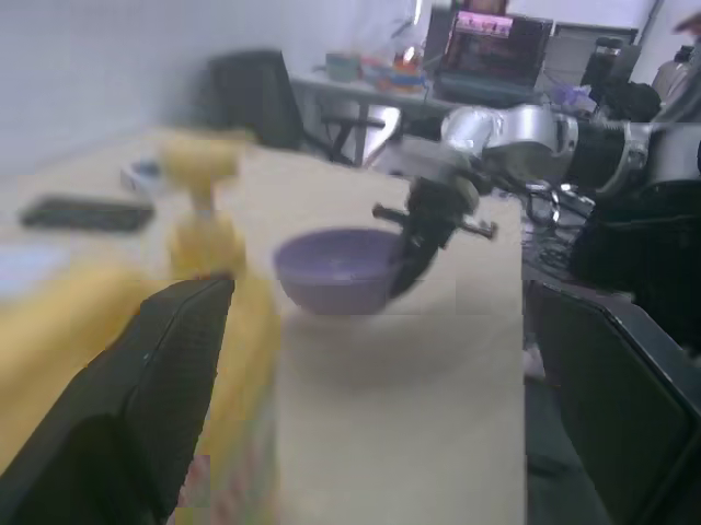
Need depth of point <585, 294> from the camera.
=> 3.1 in
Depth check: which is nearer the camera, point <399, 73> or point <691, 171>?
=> Point <691, 171>
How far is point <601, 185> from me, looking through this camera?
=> 15.2 in
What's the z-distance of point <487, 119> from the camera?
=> 15.1 in
